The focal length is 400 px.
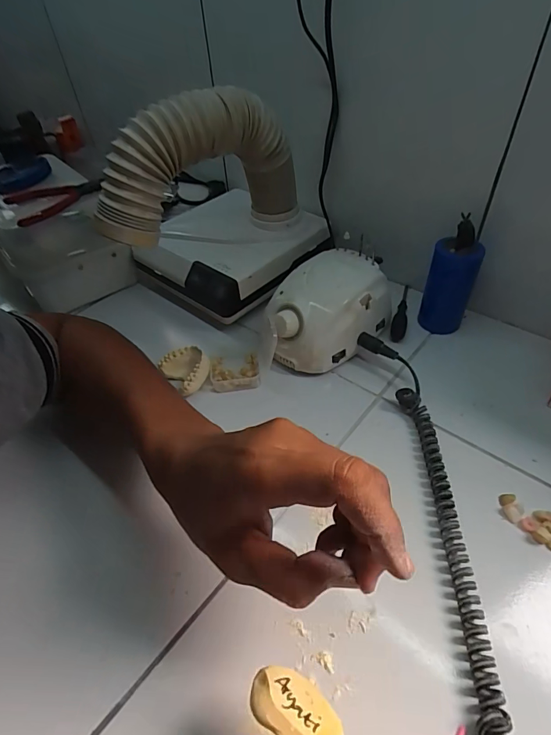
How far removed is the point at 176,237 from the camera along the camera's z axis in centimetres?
52.3

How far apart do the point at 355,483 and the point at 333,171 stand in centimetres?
54.2

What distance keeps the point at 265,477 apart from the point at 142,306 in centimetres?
42.3

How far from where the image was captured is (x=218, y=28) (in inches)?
22.28

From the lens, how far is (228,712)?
0.25 m

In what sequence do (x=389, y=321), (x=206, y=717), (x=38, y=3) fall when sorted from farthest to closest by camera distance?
(x=38, y=3), (x=389, y=321), (x=206, y=717)

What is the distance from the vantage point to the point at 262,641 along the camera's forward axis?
277 millimetres

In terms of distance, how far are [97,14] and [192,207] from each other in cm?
30.0

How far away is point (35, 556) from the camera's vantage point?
0.34m

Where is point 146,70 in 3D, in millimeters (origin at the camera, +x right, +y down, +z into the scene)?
(-196, -451, 612)

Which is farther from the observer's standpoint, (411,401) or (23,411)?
(411,401)

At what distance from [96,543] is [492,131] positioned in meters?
0.66

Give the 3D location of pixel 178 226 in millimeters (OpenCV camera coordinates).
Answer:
(-130, -189, 539)

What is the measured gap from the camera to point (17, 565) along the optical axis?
0.33m

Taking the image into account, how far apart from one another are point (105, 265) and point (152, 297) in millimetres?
71

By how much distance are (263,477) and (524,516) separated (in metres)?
0.26

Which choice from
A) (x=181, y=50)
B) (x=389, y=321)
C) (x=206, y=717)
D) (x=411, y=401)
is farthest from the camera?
(x=181, y=50)

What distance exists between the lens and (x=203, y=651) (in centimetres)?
27.6

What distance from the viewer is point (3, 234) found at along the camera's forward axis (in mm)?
506

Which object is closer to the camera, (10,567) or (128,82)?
(10,567)

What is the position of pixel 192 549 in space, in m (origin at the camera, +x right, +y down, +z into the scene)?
(-0.066, 0.144, 0.320)

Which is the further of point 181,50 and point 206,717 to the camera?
point 181,50

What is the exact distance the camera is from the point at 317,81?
0.44 metres
